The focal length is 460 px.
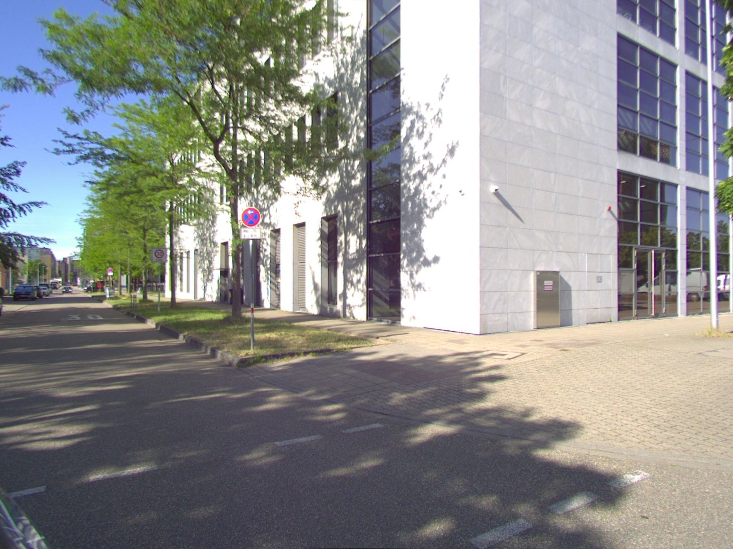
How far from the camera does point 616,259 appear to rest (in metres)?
15.9

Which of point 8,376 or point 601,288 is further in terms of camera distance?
point 601,288

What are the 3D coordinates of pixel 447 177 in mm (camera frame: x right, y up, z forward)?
(2353, 2747, 13295)

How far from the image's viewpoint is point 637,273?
16691 mm

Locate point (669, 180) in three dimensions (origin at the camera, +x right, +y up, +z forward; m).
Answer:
(11.81, 3.59, 18.01)

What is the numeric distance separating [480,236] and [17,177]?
26.1 m

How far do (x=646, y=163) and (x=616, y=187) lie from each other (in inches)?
91.4

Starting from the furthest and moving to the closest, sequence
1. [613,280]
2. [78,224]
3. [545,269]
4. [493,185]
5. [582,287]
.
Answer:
[78,224] > [613,280] > [582,287] > [545,269] > [493,185]

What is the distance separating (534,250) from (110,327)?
15.6 m

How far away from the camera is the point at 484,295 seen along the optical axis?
483 inches

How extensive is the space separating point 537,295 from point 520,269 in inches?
39.5

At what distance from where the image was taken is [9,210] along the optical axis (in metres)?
26.2

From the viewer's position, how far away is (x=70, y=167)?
74.0 feet

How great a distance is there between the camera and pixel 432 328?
13.8 m

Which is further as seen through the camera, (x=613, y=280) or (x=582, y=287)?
(x=613, y=280)

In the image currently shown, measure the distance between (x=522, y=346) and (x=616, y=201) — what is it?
29.0 ft

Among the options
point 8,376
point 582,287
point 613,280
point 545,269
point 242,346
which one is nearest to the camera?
point 8,376

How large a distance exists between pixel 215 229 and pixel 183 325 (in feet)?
66.0

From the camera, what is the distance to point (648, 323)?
50.9ft

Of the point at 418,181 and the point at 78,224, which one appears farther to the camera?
the point at 78,224

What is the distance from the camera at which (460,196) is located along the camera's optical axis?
12.9m

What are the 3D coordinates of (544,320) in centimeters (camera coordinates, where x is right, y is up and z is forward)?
(524, -131, 1354)

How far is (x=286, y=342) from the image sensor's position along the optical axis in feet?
36.3
